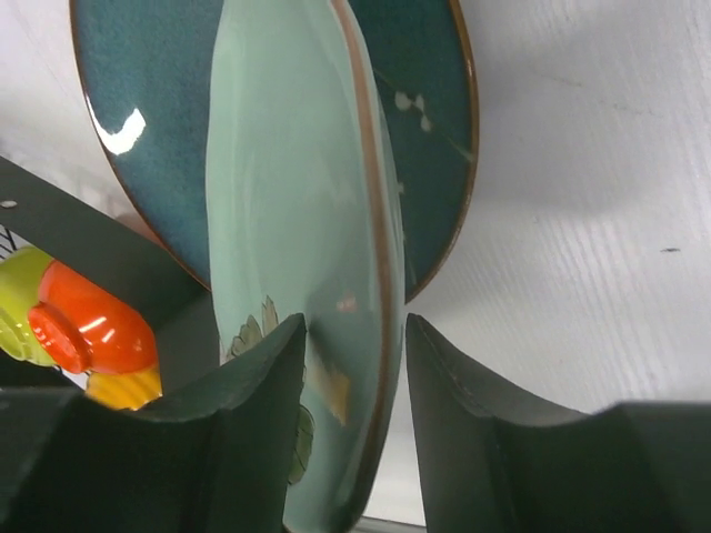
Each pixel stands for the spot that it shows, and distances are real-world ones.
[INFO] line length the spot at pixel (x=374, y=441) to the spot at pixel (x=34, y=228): 265 mm.
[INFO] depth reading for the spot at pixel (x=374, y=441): 123 mm.
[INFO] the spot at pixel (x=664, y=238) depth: 155 mm.
